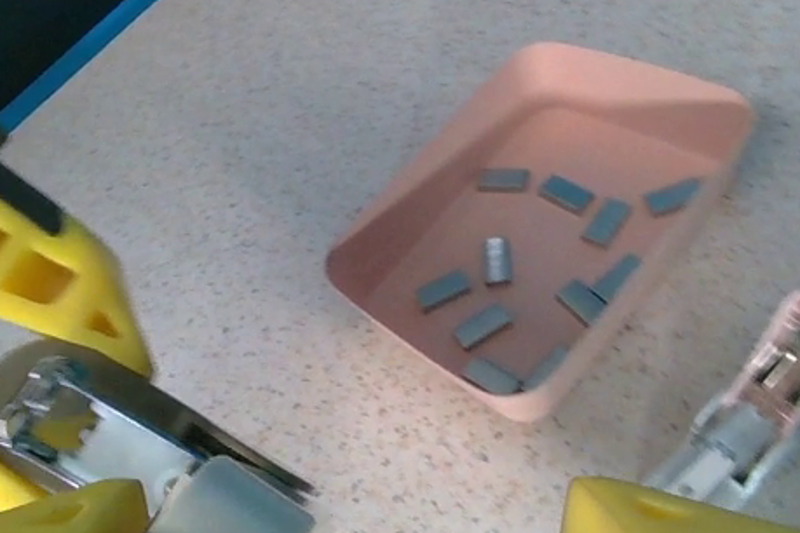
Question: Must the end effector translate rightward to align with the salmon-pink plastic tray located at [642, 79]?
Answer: yep

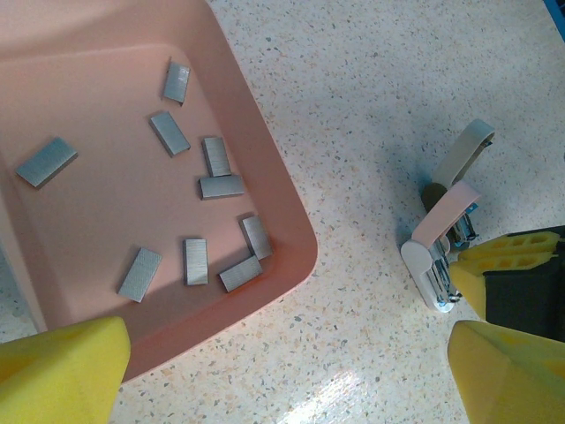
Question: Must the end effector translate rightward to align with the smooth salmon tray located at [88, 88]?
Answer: nope

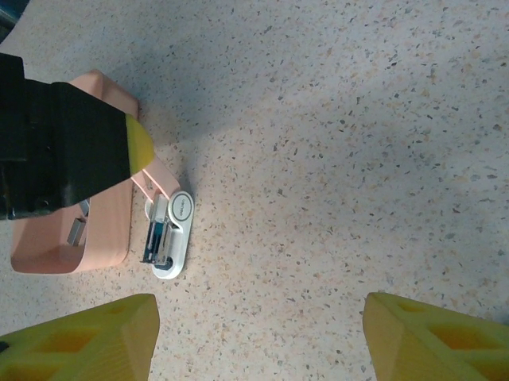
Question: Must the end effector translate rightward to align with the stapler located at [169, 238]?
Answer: nope

